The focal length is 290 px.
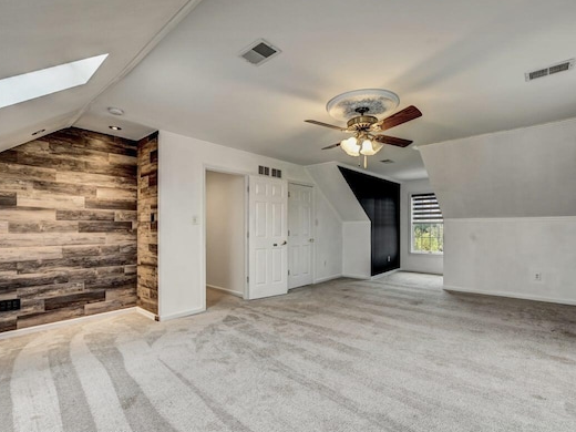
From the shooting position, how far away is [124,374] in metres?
2.43

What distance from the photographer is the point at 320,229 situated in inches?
259

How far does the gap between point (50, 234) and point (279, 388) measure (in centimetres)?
343

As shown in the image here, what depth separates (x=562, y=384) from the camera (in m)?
2.09

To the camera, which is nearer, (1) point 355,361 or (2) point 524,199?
(1) point 355,361

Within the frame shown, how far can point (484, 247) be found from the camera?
516 cm

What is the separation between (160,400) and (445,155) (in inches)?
186

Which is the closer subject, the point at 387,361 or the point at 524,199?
the point at 387,361

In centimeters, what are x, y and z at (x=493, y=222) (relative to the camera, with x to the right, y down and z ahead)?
(379, 12, 509)

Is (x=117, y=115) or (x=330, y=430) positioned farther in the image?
(x=117, y=115)

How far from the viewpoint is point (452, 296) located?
193 inches

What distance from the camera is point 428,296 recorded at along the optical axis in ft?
16.1

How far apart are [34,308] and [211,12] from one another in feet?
12.7

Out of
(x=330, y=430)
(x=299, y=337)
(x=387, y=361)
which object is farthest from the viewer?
(x=299, y=337)

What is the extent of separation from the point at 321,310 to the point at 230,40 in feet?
11.5

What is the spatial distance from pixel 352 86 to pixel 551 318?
404cm

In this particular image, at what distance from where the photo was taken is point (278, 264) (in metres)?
5.27

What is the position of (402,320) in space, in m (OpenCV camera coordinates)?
(1.52, 1.38, 3.67)

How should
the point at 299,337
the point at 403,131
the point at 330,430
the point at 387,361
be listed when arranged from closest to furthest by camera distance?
1. the point at 330,430
2. the point at 387,361
3. the point at 299,337
4. the point at 403,131

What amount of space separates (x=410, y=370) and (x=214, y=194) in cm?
449

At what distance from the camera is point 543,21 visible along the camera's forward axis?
1.73 m

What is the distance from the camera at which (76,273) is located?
3.87 metres

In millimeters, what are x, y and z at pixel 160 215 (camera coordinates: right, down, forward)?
(-1686, -1, 3919)
